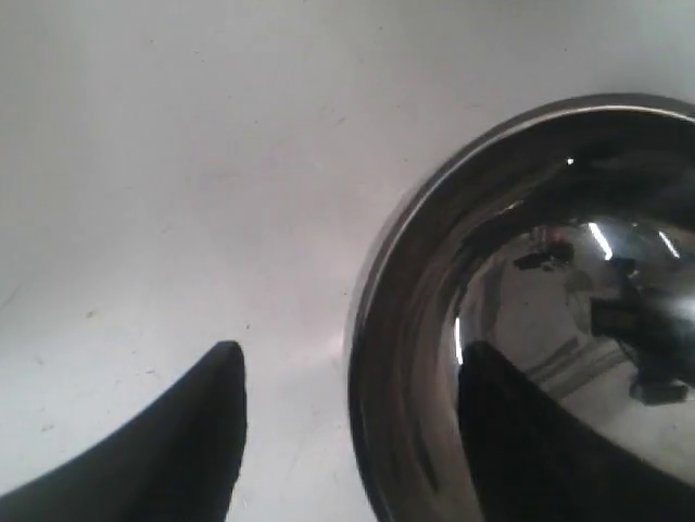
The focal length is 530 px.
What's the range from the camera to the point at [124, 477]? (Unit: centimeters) 6.8
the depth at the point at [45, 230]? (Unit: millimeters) 159
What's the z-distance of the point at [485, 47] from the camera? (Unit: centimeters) 17.5
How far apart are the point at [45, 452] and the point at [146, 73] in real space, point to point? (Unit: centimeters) 11.6
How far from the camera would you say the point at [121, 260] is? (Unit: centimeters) 16.1
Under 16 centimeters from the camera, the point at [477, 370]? yep
